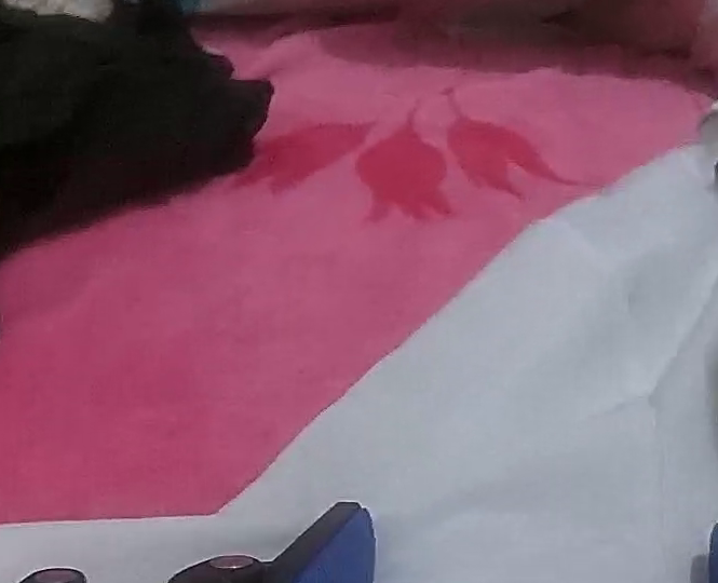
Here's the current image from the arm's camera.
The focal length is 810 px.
(1) Estimate how far from the lens the surface at (x=604, y=439) is.
Solution: approx. 6.1 in
(2) Estimate how far from the lens the surface at (x=606, y=420) is.
Solution: approx. 6.3 in
(3) Estimate how far from the lens the surface at (x=122, y=221) is.
Solution: approx. 10.0 in
(4) Estimate how far from the lens the surface at (x=569, y=40) is.
Solution: approx. 17.7 in
(5) Estimate how far from the lens the surface at (x=599, y=422) is.
Solution: approx. 6.3 in
(6) Estimate how far from the lens the surface at (x=712, y=56) is.
Solution: approx. 16.3 in
(7) Let me know the depth of the surface at (x=260, y=380).
Solution: approx. 7.6 in
